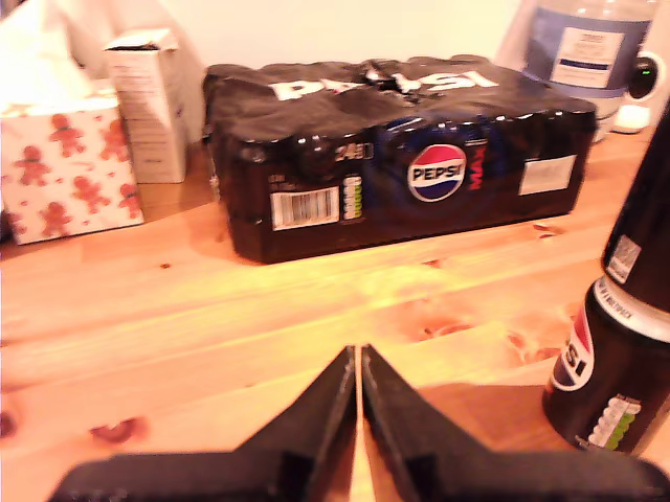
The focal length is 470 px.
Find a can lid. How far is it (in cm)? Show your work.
Pixel: (631, 313)
Endpoints: (624, 325), (639, 300)
Apparent size = sqrt((639 - 624)**2 + (325 - 300)**2) = 29 px
Real size ~ 1.5 cm
Depth = focal length * real size / apparent size = 470 * 1.5 / 29 = 24.3 cm
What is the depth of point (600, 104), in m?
0.675
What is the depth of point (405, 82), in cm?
55.1
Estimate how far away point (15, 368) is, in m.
0.335
